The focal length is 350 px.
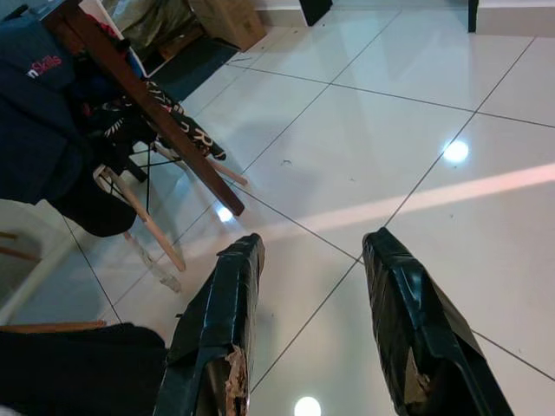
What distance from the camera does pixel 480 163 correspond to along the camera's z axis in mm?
897

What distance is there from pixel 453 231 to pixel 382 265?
84.2 centimetres

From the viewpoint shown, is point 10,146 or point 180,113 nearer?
point 10,146

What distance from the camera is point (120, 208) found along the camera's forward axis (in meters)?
0.885

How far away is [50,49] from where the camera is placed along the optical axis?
0.615 metres

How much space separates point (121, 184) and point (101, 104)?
0.685 feet

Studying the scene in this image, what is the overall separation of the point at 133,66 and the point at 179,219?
55.7 centimetres

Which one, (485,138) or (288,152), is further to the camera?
(288,152)

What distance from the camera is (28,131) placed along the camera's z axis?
0.602 m

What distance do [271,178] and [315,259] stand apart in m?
0.359

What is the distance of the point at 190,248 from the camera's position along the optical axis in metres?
1.134

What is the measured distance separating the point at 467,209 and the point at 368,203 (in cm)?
24.2

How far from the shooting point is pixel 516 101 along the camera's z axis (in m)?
0.956

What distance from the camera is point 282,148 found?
1.236m

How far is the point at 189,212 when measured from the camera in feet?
4.065

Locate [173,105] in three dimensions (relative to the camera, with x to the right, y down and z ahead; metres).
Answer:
(-0.273, -0.259, 0.909)

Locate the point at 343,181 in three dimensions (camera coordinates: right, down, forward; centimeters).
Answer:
(19.4, -7.0, 103.9)

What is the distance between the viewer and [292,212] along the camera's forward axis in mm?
1049

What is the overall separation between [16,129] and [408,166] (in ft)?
2.922

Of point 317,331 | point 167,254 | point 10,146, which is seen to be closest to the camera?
point 10,146

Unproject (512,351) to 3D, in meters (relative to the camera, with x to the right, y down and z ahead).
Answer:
(0.433, 0.270, 0.650)

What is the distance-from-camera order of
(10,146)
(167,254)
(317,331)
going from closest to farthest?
(10,146) → (317,331) → (167,254)
